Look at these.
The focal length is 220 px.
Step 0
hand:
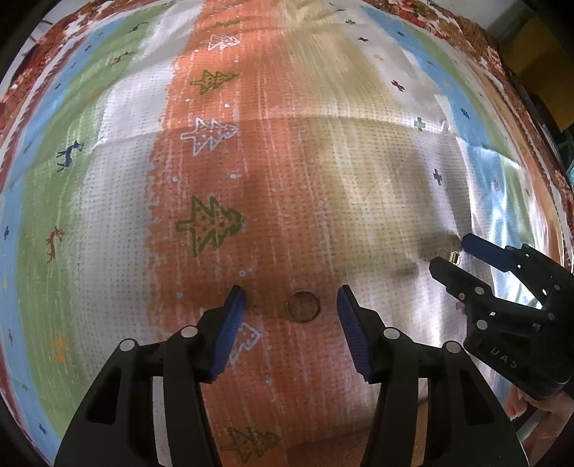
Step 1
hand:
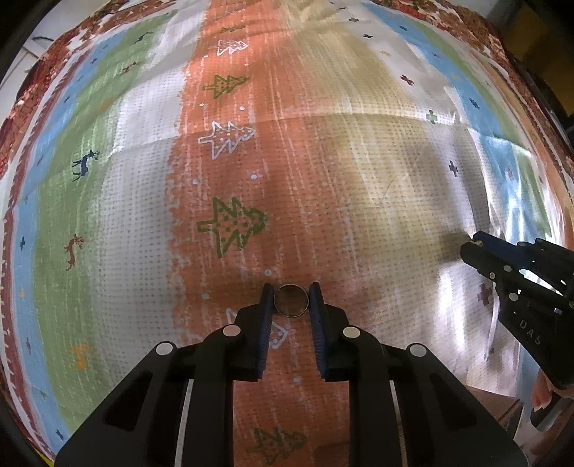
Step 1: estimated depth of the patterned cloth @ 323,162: 143 millimeters
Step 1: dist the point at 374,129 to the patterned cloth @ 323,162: 58 millimeters
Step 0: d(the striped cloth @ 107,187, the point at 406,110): 270 millimeters
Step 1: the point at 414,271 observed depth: 131 millimeters
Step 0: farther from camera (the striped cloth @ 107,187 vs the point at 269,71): the point at 269,71
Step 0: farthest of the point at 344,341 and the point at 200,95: the point at 200,95
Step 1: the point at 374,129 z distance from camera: 153 millimeters
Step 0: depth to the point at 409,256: 143 millimeters
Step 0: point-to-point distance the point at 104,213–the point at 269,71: 179 millimeters
